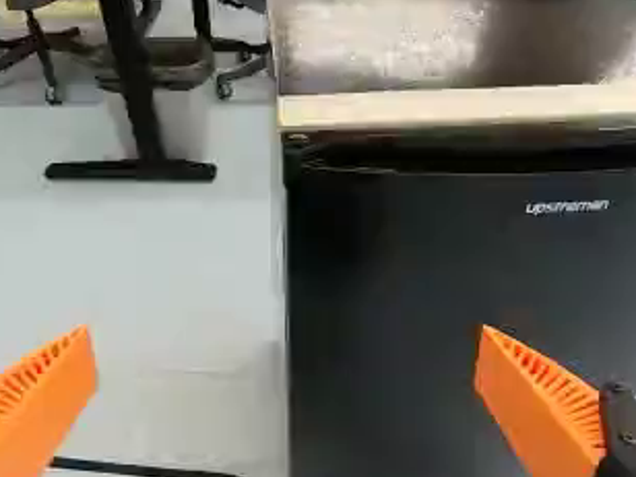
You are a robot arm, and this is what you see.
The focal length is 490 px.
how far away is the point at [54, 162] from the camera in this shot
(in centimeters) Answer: 150.3 centimeters
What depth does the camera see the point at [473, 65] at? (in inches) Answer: 18.7 inches
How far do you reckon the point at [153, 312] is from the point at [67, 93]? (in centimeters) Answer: 121.9 centimeters
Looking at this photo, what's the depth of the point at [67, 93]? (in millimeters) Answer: 1871 millimeters
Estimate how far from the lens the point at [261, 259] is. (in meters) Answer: 1.280 meters
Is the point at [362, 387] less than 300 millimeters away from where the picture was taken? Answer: Nope
